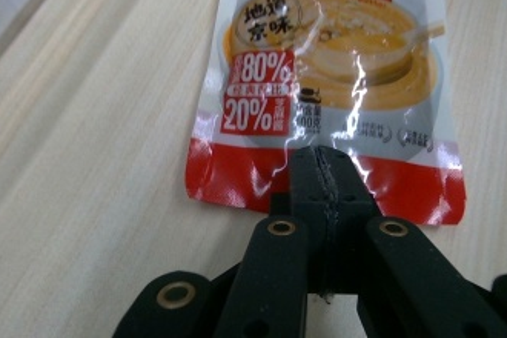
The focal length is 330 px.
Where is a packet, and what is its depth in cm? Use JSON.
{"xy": [326, 74], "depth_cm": 11.1}
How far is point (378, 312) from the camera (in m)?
0.066
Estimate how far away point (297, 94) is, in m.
0.109
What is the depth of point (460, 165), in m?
0.119
